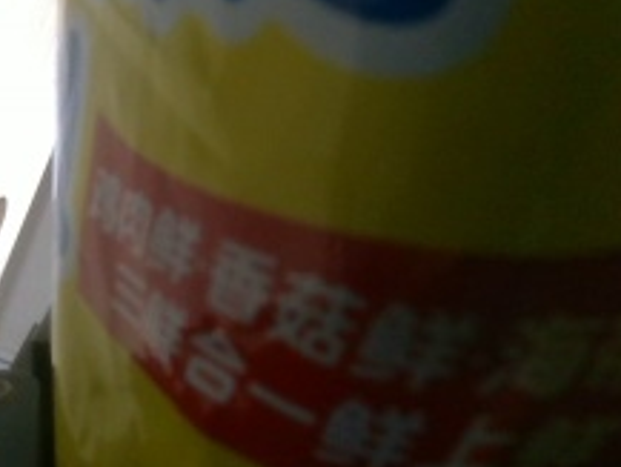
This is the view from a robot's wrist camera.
Operator: Estimate the camera's range to pixel (4, 164). Give it in m.
Robot: 0.462
Operator: What distance separates pixel (32, 187) from the camera? Give it in m.
Robot: 0.563
Operator: Taking depth into account, what's the distance between pixel (4, 164) and pixel (10, 150)? Give it in m.
Robot: 0.012
Operator: Quick one: depth of pixel (10, 150)? Give it in m.
Robot: 0.462
Operator: How far does pixel (32, 187) sit from pixel (41, 164)? Give it in m.
Robot: 0.024
Operator: depth of pixel (41, 164)
Give it in m.
Robot: 0.568
